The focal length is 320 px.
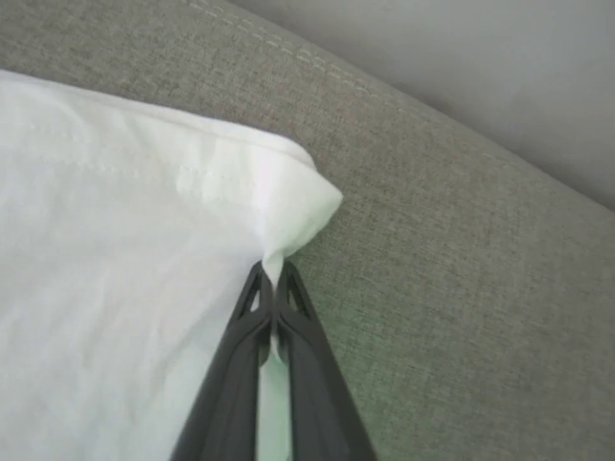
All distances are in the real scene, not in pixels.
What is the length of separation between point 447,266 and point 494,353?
3.8 centimetres

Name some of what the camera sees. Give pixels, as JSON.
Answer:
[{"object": "garment", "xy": [26, 243]}]

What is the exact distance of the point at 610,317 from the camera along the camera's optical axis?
14.6 cm

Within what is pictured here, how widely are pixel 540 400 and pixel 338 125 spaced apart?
0.441ft

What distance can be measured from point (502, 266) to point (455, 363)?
0.042 metres

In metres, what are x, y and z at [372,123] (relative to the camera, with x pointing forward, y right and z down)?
(0.126, 0.025, -0.042)

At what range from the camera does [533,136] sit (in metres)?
0.243

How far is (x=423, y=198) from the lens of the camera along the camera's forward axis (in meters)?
0.123

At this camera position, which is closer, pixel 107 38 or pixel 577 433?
pixel 107 38

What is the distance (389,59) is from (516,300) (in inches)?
6.51

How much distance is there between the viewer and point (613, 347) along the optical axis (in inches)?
5.74

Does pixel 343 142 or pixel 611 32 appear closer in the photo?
pixel 343 142

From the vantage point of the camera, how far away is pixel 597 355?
142mm

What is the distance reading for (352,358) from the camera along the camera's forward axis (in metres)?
0.107

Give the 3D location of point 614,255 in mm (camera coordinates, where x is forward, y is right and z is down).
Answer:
(152, 138, 11)

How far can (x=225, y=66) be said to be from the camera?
0.113 meters

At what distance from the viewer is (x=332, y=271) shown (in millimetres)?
108

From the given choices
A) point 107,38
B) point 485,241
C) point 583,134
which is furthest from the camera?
point 583,134
